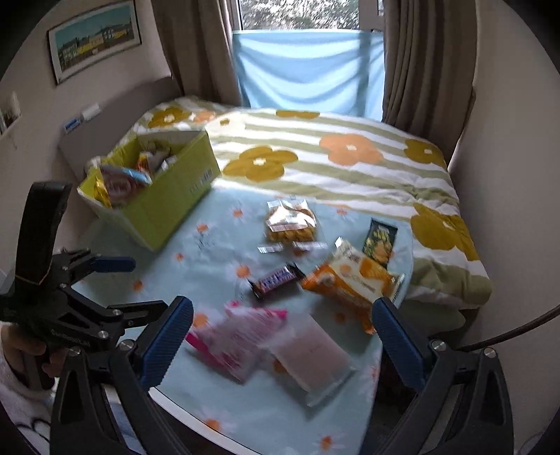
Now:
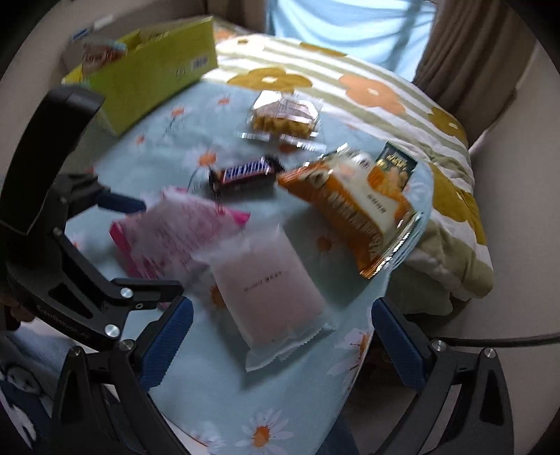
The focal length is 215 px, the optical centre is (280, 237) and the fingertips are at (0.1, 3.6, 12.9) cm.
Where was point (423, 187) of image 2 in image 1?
[405, 249]
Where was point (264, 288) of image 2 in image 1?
[310, 356]
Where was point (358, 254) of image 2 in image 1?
[362, 320]
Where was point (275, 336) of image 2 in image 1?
[322, 382]
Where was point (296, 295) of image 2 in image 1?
[329, 356]
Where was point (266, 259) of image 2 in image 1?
[308, 340]
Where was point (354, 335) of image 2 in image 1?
[368, 369]
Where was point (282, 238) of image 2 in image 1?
[313, 323]
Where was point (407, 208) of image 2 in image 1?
[391, 278]
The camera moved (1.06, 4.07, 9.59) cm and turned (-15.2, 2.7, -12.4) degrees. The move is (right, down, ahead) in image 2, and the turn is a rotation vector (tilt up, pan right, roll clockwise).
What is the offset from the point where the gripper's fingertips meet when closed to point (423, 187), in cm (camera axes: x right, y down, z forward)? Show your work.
In image 1: (405, 249)
Lens distortion: too large to triangulate
Depth ≈ 21.4 cm
Right of the camera ≈ 17.4 cm
Down from the camera ≈ -6.1 cm
From the fingertips = (right, down, depth) − fingertips = (17.4, -6.1, 21.4) − (0.1, 3.6, 12.9) = (17.3, -9.7, 8.5) cm
Would the fingertips close on that exact spot? no
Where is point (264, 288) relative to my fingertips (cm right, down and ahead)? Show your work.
In image 1: (310, 356)
Lens distortion: large, but it mostly cancels out here
Without the rotation = (310, 356) rotated by (15.2, -2.7, 12.4) degrees = (280, 292)
Parallax in x = 280 − 264 = 16 px
Pixels from centre = 280 − 280 = 0 px
Depth = (focal length × move right − pixels from centre × move ahead) / parallax = (215 × 1.06 − 0 × 9.59) / 16 = (227.9 − 0) / 16 = 227.9 / 16 = 14.2 cm
Right of the camera = (x − centre x) × depth / focal length = (264 − 280) × 14.2 / 215 = -1.1 cm
Down from the camera = (y − centre y) × depth / focal length = (288 − 237) × 14.2 / 215 = 3.4 cm
From the fingertips = (right, down, depth) − fingertips = (-1.1, 3.4, 14.2) − (0.1, 3.6, 12.9) = (-1.2, -0.2, 1.3) cm
Would the fingertips close on that exact spot? maybe
